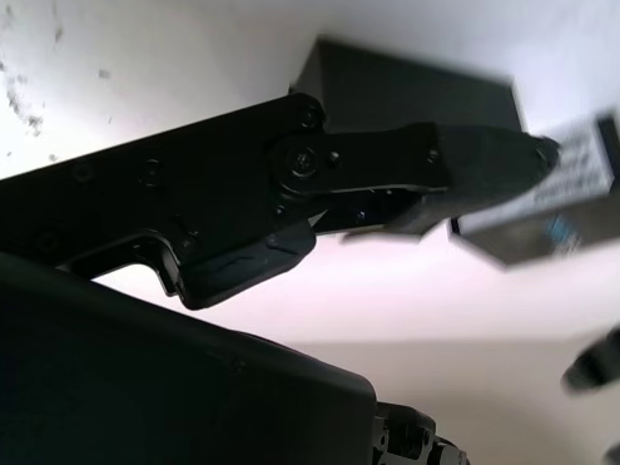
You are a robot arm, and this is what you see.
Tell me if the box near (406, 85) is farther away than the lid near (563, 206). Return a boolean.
false
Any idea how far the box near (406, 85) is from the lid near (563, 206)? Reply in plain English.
The box near (406, 85) and the lid near (563, 206) are 11.1 centimetres apart.
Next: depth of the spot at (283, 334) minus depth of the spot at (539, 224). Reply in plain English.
The difference in camera distance, the spot at (283, 334) minus the spot at (539, 224), is 44.1 centimetres.
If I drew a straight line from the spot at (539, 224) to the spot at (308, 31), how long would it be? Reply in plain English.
A string stretched from the spot at (539, 224) to the spot at (308, 31) would measure 16.0 centimetres.
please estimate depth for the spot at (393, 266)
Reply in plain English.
The estimated depth of the spot at (393, 266) from the camera is 43.2 centimetres.
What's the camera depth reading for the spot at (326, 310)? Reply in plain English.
Looking through the camera, the spot at (326, 310) is about 57.7 centimetres away.
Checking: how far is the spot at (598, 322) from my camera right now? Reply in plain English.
In this image, the depth of the spot at (598, 322) is roughly 78.6 centimetres.
